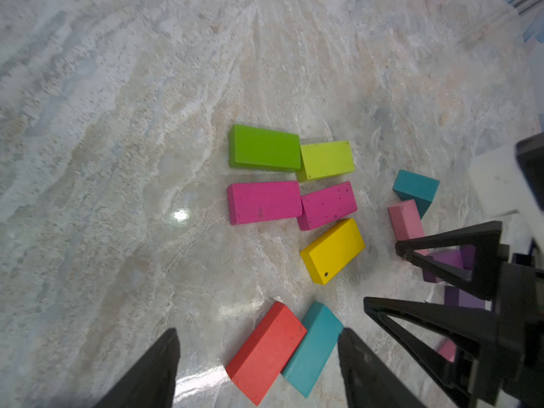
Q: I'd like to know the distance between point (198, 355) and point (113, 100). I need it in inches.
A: 6.9 inches
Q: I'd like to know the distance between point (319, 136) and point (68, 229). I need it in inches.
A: 8.4 inches
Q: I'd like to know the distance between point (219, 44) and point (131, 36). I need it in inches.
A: 2.6 inches
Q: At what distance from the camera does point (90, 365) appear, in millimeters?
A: 128 millimeters
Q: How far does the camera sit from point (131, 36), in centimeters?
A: 16.2 centimeters
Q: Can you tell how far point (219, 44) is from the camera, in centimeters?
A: 19.4 centimeters
